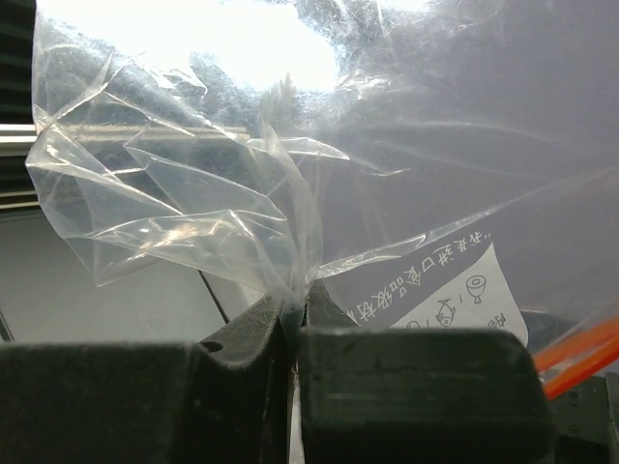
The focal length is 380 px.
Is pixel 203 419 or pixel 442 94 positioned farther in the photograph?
pixel 442 94

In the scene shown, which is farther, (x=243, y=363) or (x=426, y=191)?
(x=426, y=191)

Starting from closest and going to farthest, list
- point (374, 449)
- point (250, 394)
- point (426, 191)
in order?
point (374, 449) → point (250, 394) → point (426, 191)

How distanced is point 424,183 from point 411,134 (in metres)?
0.022

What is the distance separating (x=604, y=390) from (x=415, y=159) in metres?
0.253

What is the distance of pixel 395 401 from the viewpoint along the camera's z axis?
0.099ft

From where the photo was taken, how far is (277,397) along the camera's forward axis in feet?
0.216

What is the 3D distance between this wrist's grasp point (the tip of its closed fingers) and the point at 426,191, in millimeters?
58

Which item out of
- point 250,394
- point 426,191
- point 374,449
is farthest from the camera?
point 426,191

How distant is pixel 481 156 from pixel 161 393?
155 mm

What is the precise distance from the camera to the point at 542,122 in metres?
0.157

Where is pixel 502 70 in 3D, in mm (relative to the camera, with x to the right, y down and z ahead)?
(79, -68, 161)

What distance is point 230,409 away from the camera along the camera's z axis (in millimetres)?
47

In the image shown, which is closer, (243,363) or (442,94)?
(243,363)

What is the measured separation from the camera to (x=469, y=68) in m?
0.162

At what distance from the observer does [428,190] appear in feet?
0.510

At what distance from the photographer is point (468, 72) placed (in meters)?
0.162

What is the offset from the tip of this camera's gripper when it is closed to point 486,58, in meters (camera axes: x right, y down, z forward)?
(0.076, -0.090, 0.013)

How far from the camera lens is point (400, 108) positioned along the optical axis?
163 millimetres

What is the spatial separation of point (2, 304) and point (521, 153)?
2159 mm

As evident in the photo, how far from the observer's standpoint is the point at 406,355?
1.30 inches

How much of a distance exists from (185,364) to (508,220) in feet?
0.469

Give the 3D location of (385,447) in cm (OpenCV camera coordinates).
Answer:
(0.5, 1.6, 2.8)

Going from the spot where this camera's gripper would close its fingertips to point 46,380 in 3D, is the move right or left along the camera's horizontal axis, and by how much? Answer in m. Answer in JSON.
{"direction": "left", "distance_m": 0.019}

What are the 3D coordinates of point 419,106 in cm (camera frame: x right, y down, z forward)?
(4.4, -5.2, 16.2)

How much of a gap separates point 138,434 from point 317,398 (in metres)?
0.014
